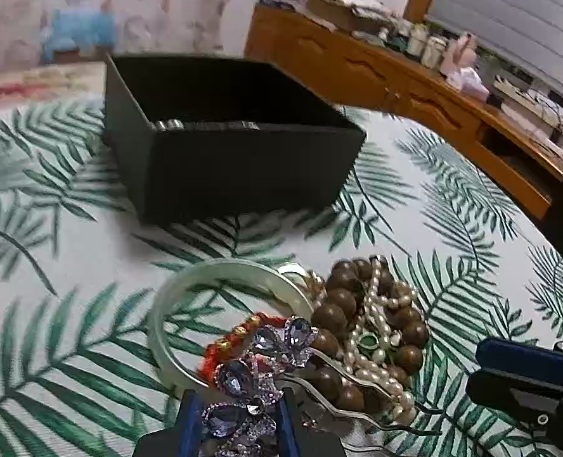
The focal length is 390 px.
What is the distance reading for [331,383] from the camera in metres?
0.130

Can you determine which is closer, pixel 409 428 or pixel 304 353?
pixel 304 353

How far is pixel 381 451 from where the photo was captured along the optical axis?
133 millimetres

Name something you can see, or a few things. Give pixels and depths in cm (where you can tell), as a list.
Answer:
- wooden dresser [430,88]: 135.0 cm
- pale green bangle [171,298]
- purple jeweled hair comb [243,424]: 10.8 cm
- black box [227,152]: 18.3 cm
- red cord bracelet [224,345]

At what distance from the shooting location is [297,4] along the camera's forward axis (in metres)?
1.876

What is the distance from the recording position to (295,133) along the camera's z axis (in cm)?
19.6

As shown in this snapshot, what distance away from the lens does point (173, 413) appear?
4.79 inches

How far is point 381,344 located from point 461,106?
1.350 metres

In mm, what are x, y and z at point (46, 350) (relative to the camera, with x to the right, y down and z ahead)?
(-89, 44, 123)

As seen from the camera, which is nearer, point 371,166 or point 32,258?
point 32,258

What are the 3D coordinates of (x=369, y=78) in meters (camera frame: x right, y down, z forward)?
(0.384, -0.654, 1.563)

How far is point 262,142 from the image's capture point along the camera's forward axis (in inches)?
7.47

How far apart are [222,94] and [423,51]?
5.593 ft

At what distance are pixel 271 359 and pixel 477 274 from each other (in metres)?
0.201

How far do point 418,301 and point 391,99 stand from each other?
1.455 metres

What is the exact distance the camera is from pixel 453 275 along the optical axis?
24.4 centimetres

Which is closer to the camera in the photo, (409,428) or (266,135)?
(409,428)

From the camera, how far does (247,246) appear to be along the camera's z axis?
0.202 m
